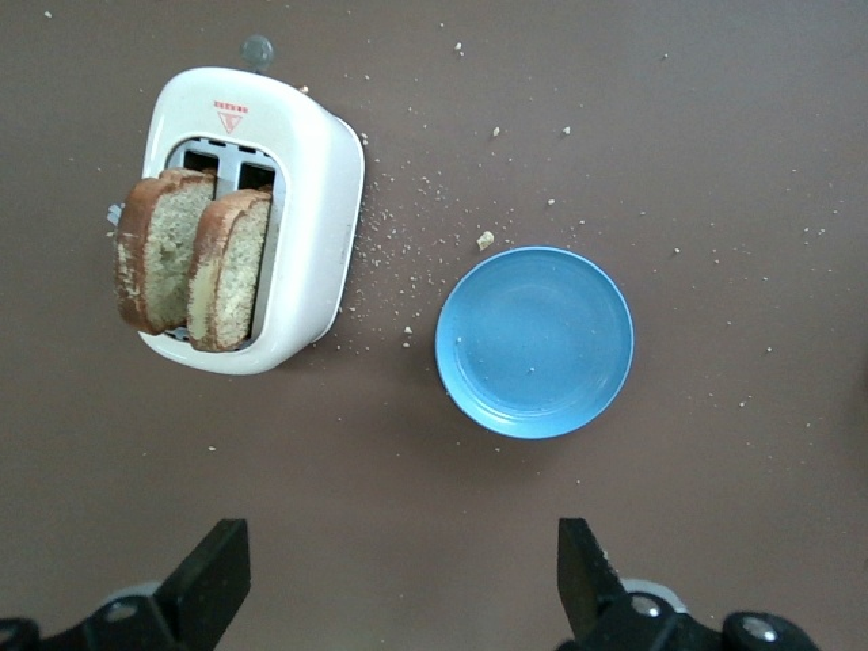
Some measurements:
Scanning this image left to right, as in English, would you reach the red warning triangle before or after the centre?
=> before
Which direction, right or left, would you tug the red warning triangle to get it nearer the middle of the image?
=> right
